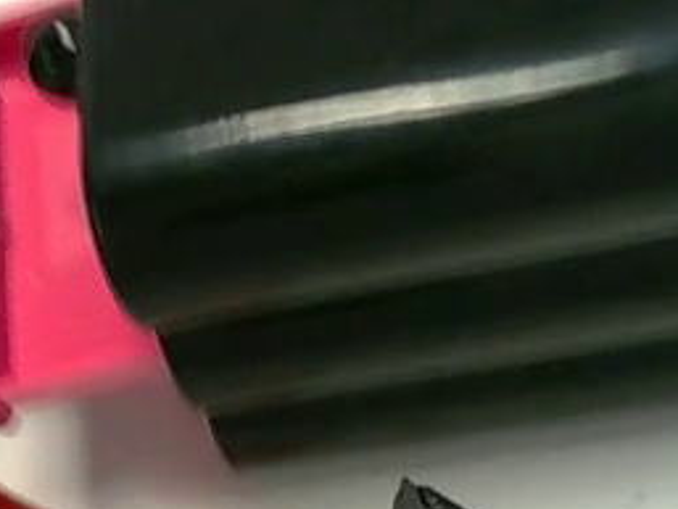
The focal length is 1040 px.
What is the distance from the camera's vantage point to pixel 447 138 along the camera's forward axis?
0.257 meters

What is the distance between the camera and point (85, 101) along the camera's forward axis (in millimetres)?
275

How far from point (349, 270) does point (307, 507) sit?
16.1cm

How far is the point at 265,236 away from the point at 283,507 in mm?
173

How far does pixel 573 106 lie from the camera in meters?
0.257

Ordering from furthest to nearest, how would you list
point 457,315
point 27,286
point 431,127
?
point 27,286, point 457,315, point 431,127

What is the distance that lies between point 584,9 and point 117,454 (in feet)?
0.842

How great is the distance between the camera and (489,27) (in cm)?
26.4

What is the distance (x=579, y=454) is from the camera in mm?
394

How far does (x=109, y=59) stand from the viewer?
280 mm

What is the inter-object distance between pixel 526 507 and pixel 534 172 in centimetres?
17.0

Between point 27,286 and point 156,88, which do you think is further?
point 27,286

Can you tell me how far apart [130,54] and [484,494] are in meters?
0.211

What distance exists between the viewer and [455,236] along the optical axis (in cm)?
26.6

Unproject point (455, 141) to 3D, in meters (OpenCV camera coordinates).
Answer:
(0.026, -0.026, 0.257)

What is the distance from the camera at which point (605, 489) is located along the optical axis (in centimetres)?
38.6

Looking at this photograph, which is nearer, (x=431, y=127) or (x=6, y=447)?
(x=431, y=127)

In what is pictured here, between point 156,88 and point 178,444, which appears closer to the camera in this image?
point 156,88

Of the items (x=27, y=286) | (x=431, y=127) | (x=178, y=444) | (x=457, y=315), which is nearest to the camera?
(x=431, y=127)

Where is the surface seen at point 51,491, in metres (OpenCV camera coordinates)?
(-0.120, 0.099, 0.414)

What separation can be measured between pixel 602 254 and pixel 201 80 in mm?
118

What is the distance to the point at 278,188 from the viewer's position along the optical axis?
257 millimetres

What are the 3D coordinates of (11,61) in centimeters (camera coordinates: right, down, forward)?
(-13.4, -8.0, 42.2)
